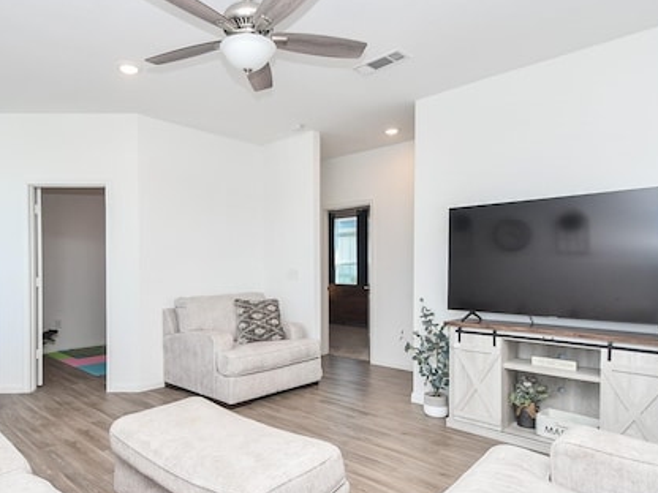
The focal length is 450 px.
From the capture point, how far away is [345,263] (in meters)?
9.07

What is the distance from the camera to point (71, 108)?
13.1 ft

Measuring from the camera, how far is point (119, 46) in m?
2.88

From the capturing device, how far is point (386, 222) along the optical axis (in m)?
5.69

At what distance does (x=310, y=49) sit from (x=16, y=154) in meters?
3.36

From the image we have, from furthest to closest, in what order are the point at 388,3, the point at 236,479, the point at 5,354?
the point at 5,354 > the point at 388,3 > the point at 236,479

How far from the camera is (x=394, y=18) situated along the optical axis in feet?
9.12

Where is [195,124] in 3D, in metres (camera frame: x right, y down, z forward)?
(-1.42, -1.28, 4.64)

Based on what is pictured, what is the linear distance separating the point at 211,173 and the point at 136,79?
5.41ft

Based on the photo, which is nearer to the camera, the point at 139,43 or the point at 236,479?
the point at 236,479

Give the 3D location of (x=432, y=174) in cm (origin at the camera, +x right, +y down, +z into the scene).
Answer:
(86, -61, 402)

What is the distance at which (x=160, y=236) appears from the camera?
446 centimetres

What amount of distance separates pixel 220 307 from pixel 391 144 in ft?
9.37

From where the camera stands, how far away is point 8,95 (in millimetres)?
3598

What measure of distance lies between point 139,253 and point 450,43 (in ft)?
10.5

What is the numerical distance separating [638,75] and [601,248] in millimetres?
1137

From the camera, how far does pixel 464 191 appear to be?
3851mm

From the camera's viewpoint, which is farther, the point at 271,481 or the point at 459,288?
the point at 459,288

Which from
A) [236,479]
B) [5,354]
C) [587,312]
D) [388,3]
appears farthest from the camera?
[5,354]

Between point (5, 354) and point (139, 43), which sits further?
point (5, 354)

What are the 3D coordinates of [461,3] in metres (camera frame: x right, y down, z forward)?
(0.71, -1.35, 2.67)

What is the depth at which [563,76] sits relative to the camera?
3.42 metres

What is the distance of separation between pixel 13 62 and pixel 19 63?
4cm
